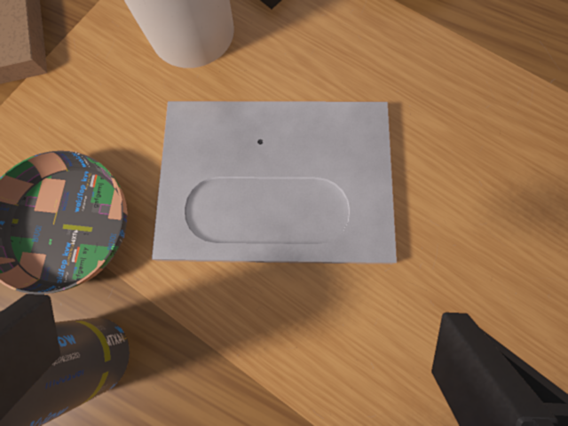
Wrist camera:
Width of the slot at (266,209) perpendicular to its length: 5 centimetres
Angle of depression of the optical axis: 77°
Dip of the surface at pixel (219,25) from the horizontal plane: 89°
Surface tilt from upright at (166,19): 1°
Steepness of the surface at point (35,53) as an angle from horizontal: 89°
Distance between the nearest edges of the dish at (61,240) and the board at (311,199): 2 centimetres
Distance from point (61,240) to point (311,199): 19 centimetres
